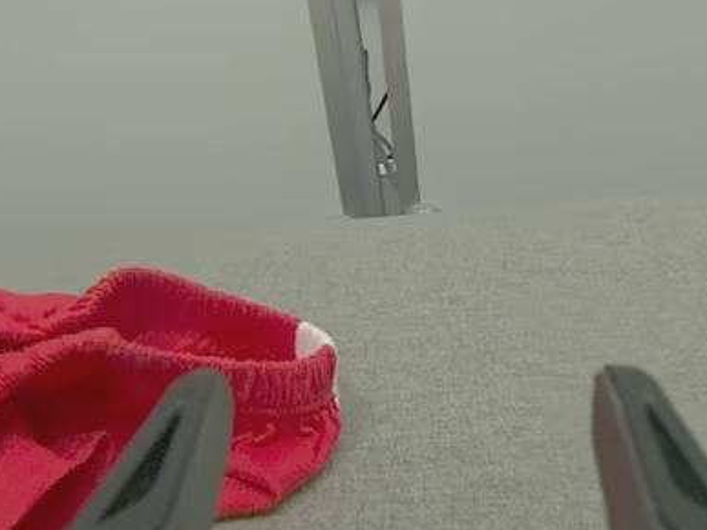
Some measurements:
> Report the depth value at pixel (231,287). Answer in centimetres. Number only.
39.1
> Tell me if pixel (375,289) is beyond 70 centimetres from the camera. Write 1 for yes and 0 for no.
0
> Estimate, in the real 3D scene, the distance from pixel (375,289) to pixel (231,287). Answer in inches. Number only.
2.6
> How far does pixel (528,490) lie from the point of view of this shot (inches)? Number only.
9.8
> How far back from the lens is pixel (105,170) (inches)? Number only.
30.2
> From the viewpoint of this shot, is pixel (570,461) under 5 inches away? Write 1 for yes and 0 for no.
0
